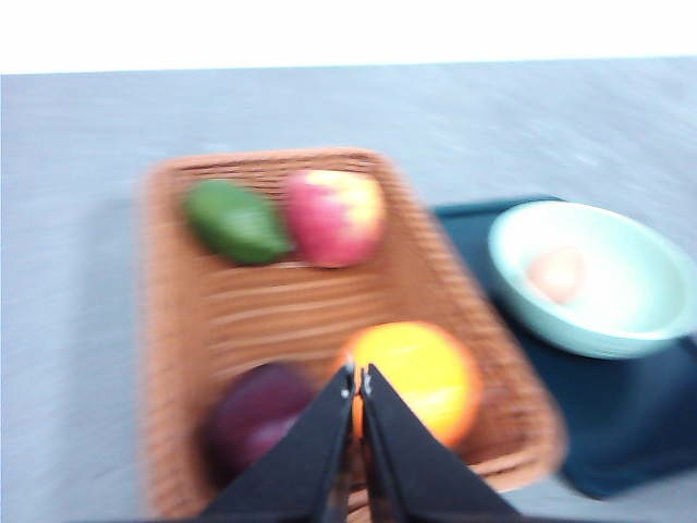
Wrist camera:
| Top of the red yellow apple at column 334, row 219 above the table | 0.081 m. |
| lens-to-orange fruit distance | 0.259 m. |
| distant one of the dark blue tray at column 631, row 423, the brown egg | The brown egg. |
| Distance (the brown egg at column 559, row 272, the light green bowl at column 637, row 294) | 0.059 m. |
